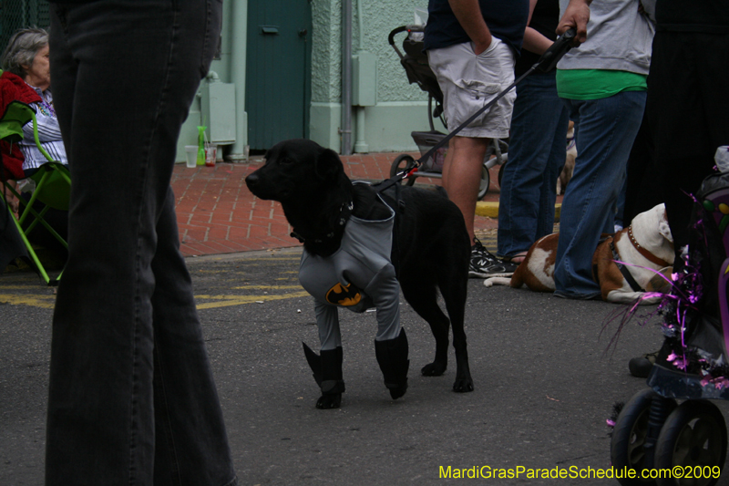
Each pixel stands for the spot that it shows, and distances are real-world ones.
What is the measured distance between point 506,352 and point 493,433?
110 cm

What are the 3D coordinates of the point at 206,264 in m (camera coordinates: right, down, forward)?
(-1.10, 0.15, 6.13)

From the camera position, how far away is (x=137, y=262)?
1.75 m

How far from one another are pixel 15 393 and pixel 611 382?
2.25m

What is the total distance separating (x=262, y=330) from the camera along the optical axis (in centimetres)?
427

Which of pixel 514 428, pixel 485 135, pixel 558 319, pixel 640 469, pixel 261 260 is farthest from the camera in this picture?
pixel 261 260

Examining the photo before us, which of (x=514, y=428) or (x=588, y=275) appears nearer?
(x=514, y=428)

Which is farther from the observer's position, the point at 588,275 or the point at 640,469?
the point at 588,275

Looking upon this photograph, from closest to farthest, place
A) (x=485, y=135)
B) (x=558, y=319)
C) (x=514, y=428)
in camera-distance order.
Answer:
(x=514, y=428), (x=558, y=319), (x=485, y=135)

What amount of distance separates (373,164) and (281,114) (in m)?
1.59

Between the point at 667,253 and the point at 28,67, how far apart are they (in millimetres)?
4257

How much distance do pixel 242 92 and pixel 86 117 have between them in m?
9.46

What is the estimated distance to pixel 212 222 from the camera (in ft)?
24.7

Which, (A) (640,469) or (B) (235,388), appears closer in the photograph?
(A) (640,469)

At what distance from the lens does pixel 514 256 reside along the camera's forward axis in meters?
5.79

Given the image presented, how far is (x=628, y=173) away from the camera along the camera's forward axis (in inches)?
247

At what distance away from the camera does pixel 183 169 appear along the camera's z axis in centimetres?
1032

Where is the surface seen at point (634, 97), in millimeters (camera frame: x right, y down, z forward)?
(1429, -771, 4652)

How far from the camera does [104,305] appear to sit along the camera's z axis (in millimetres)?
1723

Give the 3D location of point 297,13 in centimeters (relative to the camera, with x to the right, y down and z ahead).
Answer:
(-88, -301, 1152)

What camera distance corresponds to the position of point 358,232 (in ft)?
9.89

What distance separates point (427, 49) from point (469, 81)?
0.38 metres

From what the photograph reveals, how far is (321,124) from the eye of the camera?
11648mm
